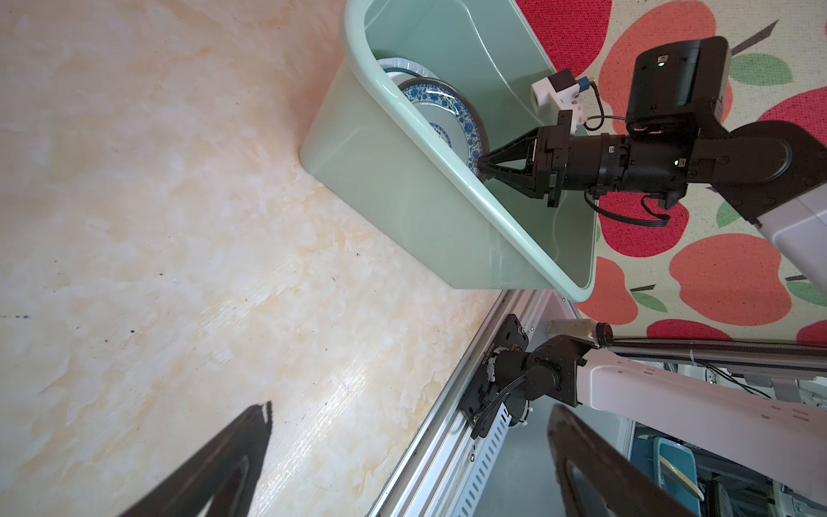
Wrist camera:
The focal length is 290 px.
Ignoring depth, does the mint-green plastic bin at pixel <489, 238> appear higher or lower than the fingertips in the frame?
higher

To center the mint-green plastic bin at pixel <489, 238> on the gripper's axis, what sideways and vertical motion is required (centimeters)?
right by 8.0 centimeters; down by 2.8 centimeters

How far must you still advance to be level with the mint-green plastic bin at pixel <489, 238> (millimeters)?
roughly 199 millimeters

